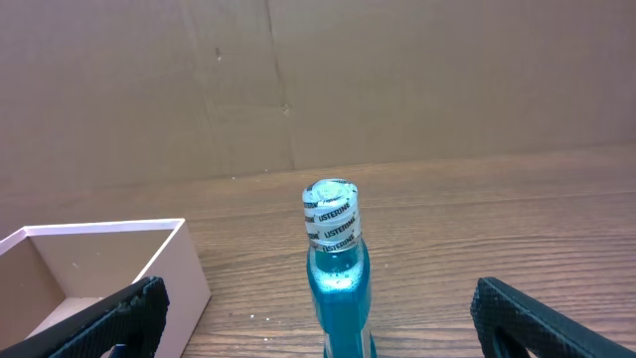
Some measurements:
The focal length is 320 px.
the bottle offset from the jaw tips along pointing direction: 0.07 m
L/R of the bottle w.r.t. gripper: Right
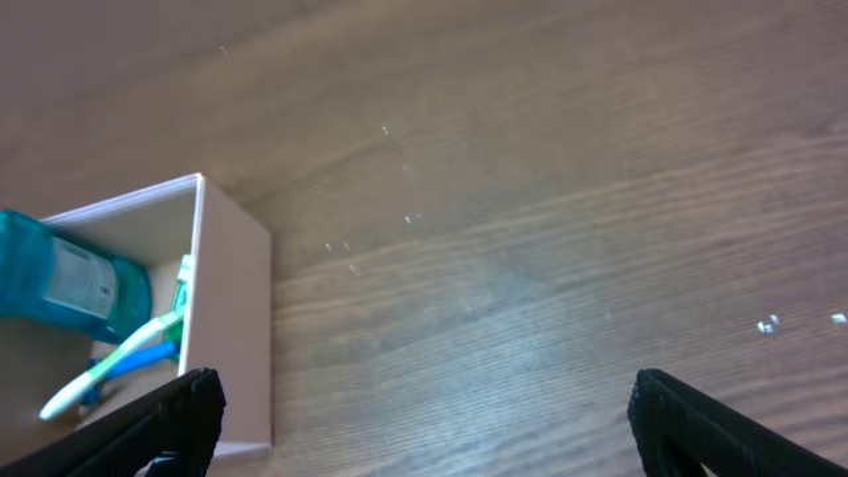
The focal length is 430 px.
the bottle offset from the jaw tips along pointing direction: 0.21 m
L/R of the bottle w.r.t. gripper: Left
